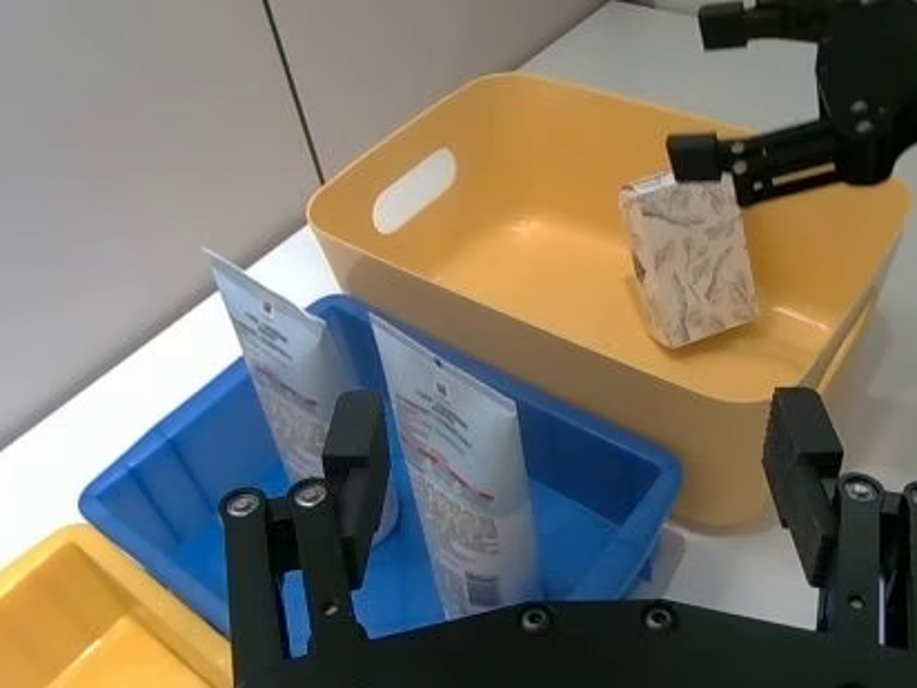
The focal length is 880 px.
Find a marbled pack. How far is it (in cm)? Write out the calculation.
Pixel: (688, 261)
Edges: (633, 269), (747, 246)
Size in pixels = sqrt((747 - 633)**2 + (269 - 246)**2) = 116 px
Actual size ~ 6.8 cm
Depth = focal length * actual size / size in pixels = 880 * 6.8 / 116 = 51.6 cm
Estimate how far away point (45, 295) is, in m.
0.527
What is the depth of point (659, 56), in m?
0.897
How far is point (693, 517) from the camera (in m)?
0.462
